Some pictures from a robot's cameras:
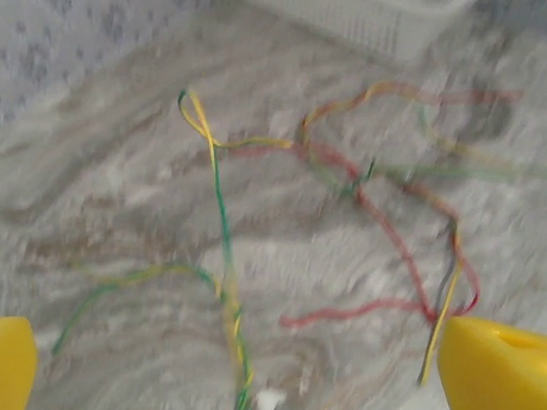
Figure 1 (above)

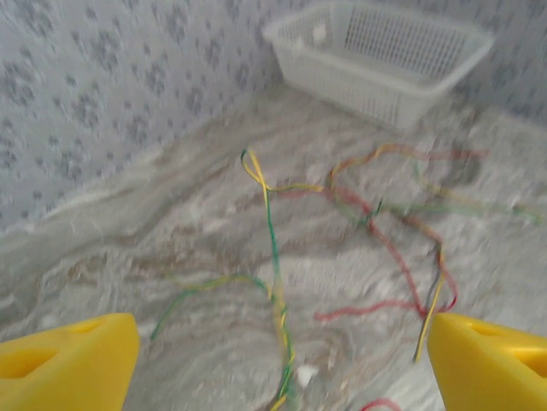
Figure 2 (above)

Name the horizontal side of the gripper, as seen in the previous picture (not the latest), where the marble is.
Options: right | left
left
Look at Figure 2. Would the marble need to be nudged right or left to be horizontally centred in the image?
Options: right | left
right
